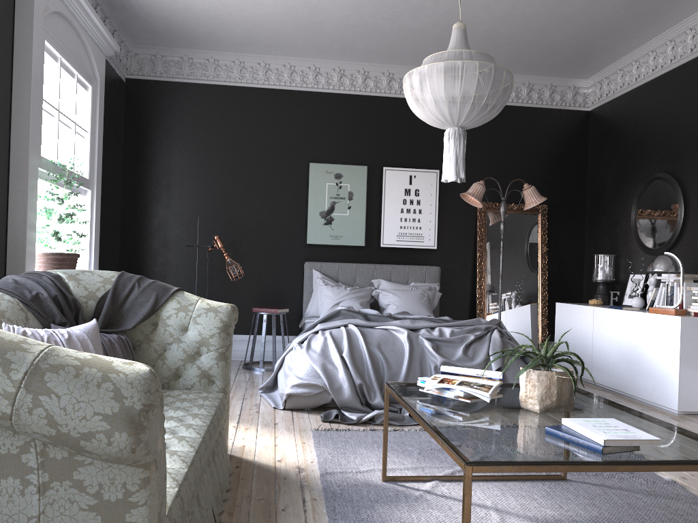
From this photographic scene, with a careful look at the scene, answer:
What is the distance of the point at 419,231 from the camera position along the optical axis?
8.01 meters

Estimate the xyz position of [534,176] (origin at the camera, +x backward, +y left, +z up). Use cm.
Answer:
(-825, -253, 133)

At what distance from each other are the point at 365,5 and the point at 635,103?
11.6 ft

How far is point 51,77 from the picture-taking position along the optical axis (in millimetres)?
4912

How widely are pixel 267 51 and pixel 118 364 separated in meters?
6.87

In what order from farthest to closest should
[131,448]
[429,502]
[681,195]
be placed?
[681,195]
[429,502]
[131,448]

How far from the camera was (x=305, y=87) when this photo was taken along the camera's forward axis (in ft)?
25.7

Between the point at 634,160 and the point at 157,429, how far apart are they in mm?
7192

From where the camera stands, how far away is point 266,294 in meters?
7.81

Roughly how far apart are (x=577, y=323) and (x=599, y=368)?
2.26 ft

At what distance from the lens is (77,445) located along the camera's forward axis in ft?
4.30

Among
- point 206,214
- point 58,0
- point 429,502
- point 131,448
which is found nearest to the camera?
point 131,448

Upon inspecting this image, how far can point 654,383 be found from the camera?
18.7 ft

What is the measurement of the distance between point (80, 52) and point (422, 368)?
167 inches

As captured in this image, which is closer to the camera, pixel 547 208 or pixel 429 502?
pixel 429 502

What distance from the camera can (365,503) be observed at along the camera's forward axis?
10.0 feet

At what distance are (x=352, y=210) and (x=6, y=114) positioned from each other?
438 cm

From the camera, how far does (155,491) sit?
1.52 metres

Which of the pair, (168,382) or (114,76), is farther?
(114,76)

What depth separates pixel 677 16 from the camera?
6.18 metres

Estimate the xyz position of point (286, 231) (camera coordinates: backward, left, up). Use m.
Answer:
(-7.84, 0.81, 0.55)

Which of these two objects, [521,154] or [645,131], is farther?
[521,154]

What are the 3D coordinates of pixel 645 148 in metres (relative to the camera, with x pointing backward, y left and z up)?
(-7.04, -3.46, 1.46)
